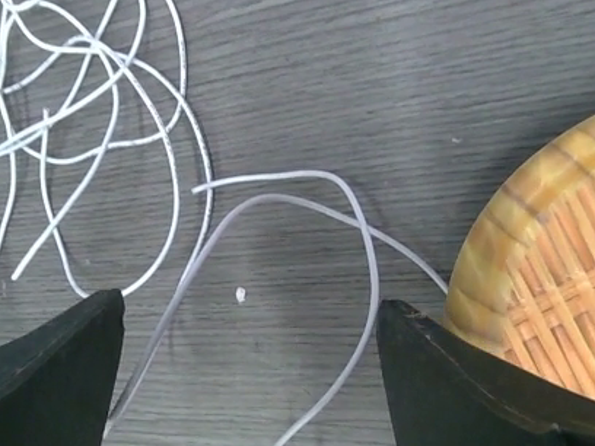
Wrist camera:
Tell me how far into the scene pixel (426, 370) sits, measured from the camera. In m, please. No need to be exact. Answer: 0.11 m
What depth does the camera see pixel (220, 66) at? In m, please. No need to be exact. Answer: 0.19 m
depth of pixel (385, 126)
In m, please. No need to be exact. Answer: 0.17 m
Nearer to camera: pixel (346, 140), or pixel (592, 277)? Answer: pixel (592, 277)
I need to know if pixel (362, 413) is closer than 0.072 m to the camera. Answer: no
